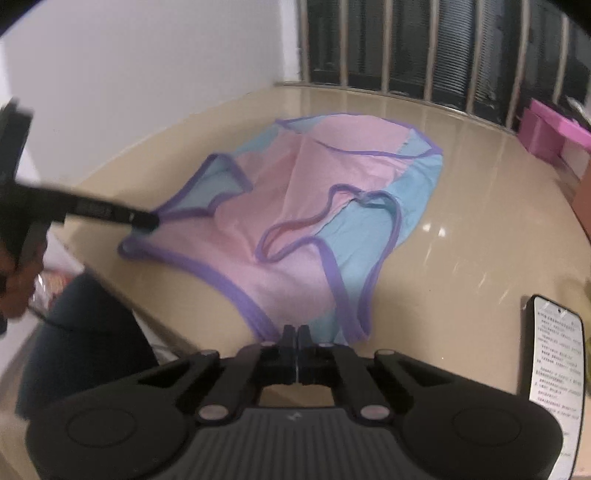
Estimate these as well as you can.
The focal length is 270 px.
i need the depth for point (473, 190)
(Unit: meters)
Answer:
0.307 m
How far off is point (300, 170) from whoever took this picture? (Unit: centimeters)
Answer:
32.3 cm
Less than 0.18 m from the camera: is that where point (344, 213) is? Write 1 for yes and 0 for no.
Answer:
0
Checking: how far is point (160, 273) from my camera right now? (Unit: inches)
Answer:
8.5 in
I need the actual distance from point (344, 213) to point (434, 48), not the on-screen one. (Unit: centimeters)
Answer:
71.2 cm
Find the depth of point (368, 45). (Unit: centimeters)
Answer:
62.8 cm
